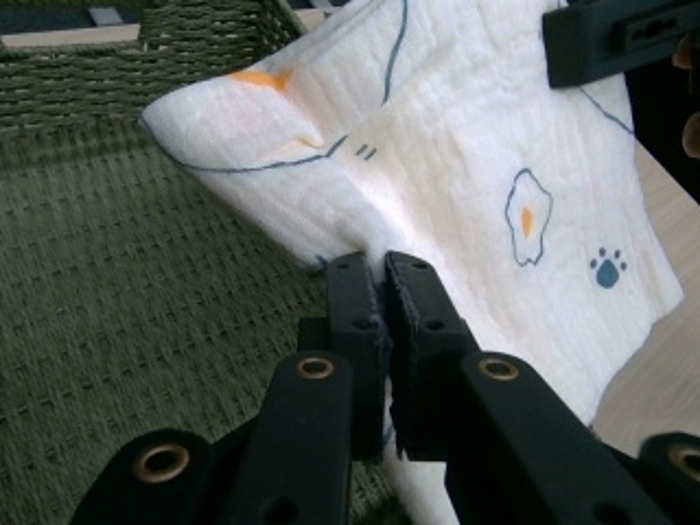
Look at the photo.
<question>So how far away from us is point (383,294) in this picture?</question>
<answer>0.107 m</answer>
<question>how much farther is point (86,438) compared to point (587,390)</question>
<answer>0.081 m</answer>
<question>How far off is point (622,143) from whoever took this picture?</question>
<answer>0.169 m</answer>
